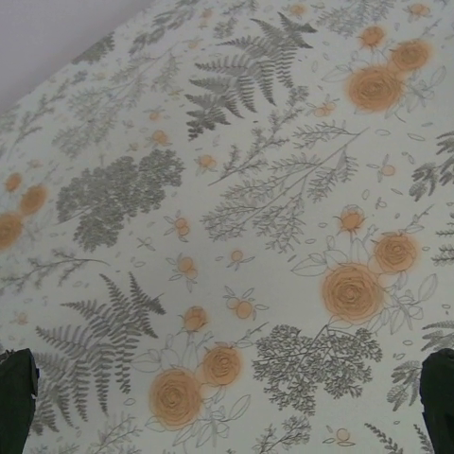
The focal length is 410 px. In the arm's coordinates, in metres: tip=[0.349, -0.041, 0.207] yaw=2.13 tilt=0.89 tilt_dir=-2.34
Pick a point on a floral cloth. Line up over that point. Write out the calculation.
Floral cloth: at (271, 189)
Spot straight below the gripper: (313, 394)
Gap right in the picture ≈ -0.019 m
Gap up in the picture ≈ 0.153 m
Picture right, in the arm's axes = (cos(yaw), sin(yaw)) = (cos(2.13), sin(2.13)) = (-0.531, 0.848)
Picture up, in the arm's axes = (-sin(yaw), cos(yaw)) = (-0.848, -0.531)
Move = gap right · picture right + gap up · picture up = -0.019 · (-0.531, 0.848) + 0.153 · (-0.848, -0.531) = (-0.120, -0.097) m
Target = tip + move = (0.349, -0.041) + (-0.120, -0.097) = (0.229, -0.138) m
Distance to move = √((-0.120)² + (-0.097)²) = 0.154 m
Lined up before the move (within 0.02 m)? 0.154 ≥ 0.02, so no
